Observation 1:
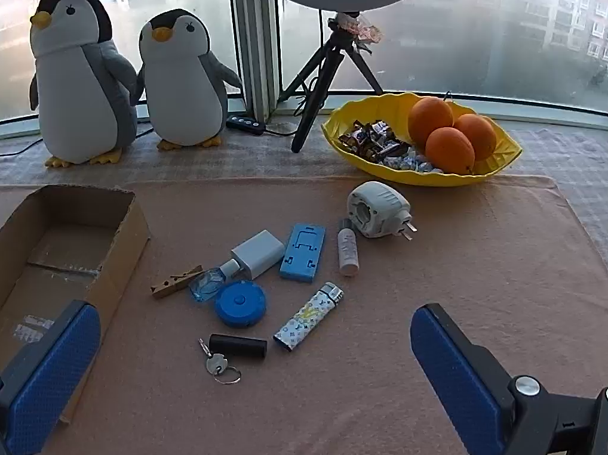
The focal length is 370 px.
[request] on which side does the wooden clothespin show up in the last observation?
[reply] left
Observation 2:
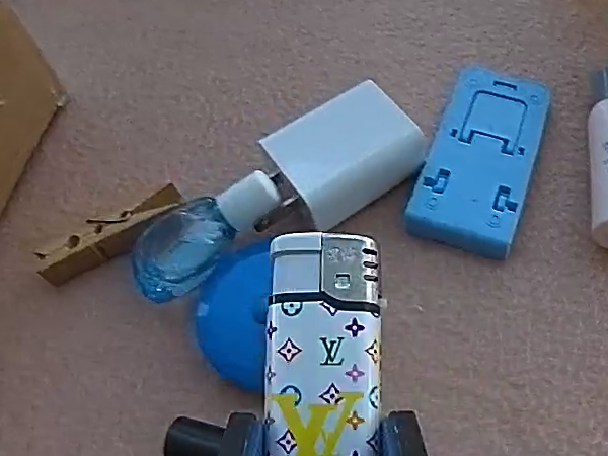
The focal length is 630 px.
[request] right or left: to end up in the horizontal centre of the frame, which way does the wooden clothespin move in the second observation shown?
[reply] right
